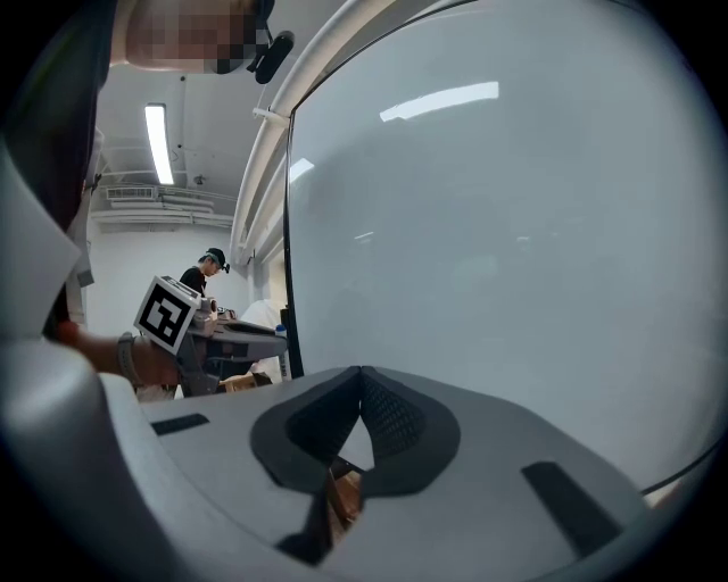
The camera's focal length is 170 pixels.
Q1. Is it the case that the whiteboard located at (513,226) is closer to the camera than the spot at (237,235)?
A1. yes

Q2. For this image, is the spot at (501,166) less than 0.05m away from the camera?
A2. no

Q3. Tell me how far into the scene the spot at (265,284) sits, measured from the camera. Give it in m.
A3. About 2.41m.

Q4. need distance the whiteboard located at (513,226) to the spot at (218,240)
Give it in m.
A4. Estimated: 3.67m.

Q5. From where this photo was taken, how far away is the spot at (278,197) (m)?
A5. Around 1.22m.

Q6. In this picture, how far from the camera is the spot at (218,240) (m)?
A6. Depth: 2.47m.

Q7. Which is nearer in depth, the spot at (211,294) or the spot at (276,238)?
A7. The spot at (276,238) is nearer the lens.

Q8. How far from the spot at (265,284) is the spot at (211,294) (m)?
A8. Close to 1.12m.

